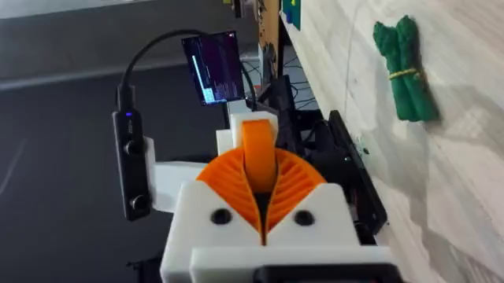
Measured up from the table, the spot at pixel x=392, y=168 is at 0.0 centimeters.
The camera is 17.7 centimeters above the table.
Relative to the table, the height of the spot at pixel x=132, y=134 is 29.3 centimeters.
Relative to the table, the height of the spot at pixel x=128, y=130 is 29.6 centimeters.
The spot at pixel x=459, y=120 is 0.0 centimeters above the table.
